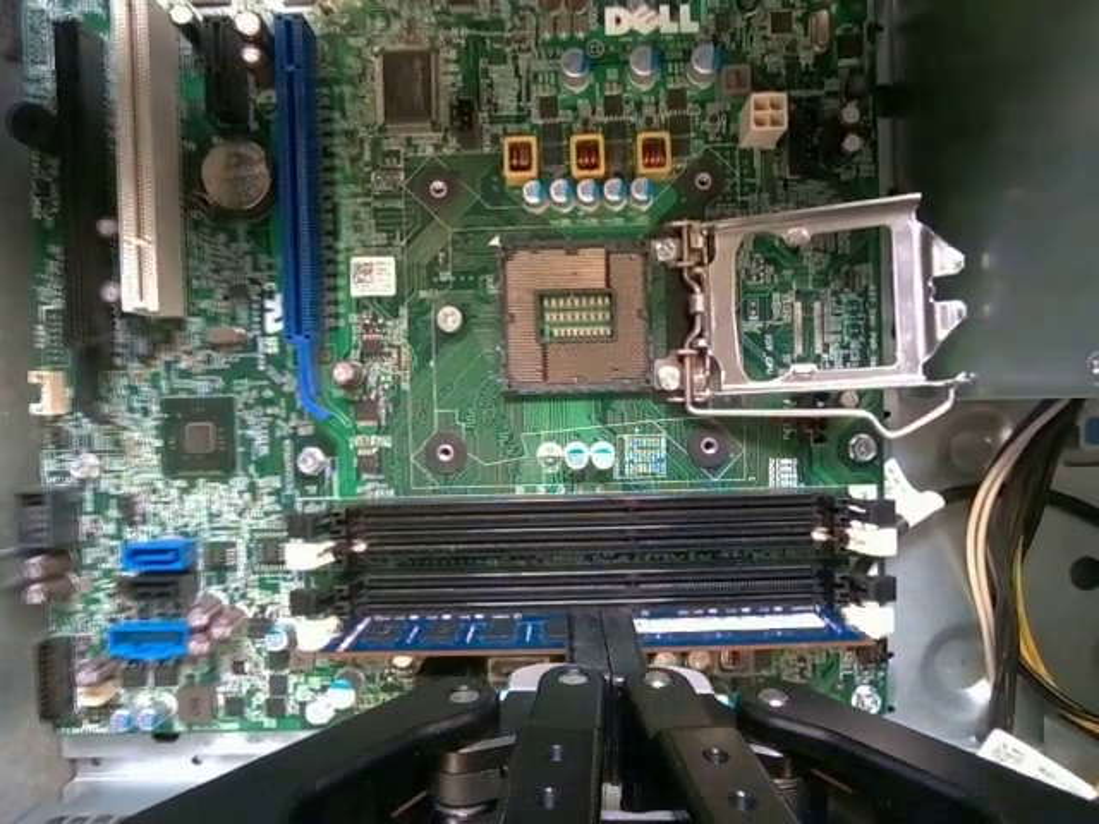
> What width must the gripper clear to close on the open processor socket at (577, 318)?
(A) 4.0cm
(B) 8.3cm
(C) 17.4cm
(A) 4.0cm
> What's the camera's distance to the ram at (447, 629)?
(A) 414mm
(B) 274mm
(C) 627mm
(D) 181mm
(D) 181mm
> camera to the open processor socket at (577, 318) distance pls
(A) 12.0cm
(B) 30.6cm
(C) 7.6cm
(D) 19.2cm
(D) 19.2cm
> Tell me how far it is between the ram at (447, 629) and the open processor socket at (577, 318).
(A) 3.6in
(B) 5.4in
(A) 3.6in
